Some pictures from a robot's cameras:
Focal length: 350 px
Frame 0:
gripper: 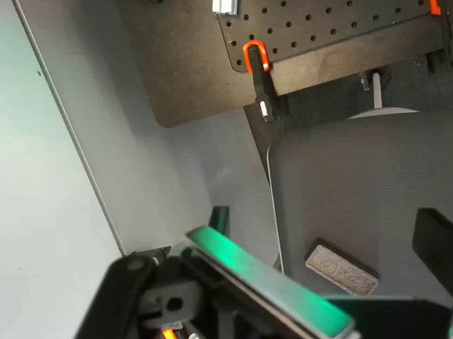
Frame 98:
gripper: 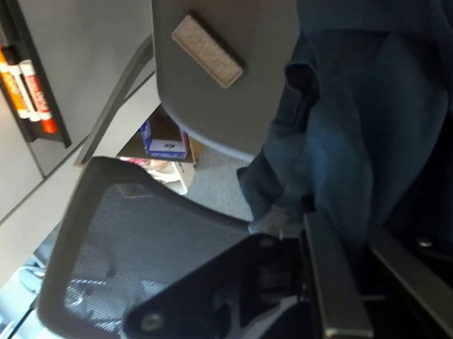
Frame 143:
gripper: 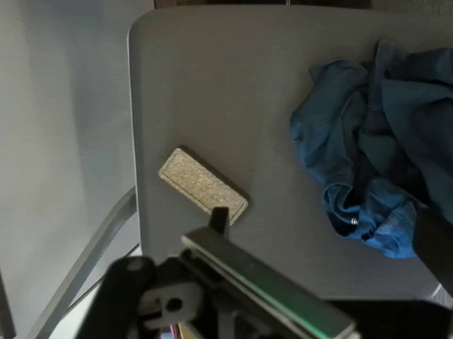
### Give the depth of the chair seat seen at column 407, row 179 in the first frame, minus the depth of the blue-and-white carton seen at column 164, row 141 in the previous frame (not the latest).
-93.3 cm

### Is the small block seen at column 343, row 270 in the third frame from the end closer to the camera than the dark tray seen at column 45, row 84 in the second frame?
No

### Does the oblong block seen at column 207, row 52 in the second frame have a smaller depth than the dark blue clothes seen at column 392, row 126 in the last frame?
No

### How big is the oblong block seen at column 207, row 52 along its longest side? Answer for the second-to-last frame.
About 12.9 cm

